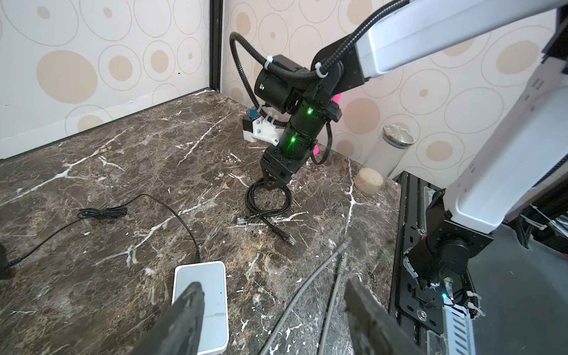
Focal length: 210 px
Estimate the distance between the camera and the point at [205, 86].
A. 0.792 meters
B. 1.633 meters
C. 0.551 meters
D. 1.137 meters
A.

Estimate the distance between the camera and the point at [346, 229].
A. 0.452 meters
B. 0.992 meters
A.

Estimate the distance between the camera and the point at [450, 175].
A. 0.248 meters
B. 0.390 meters
C. 0.614 meters
D. 0.967 meters
C.

Estimate the distance between the camera and the point at [93, 65].
A. 0.301 meters
B. 0.710 meters
C. 1.089 meters
D. 0.463 meters
D.

Estimate the distance between the camera and the point at [355, 204].
A. 0.511 meters
B. 0.750 meters
A.

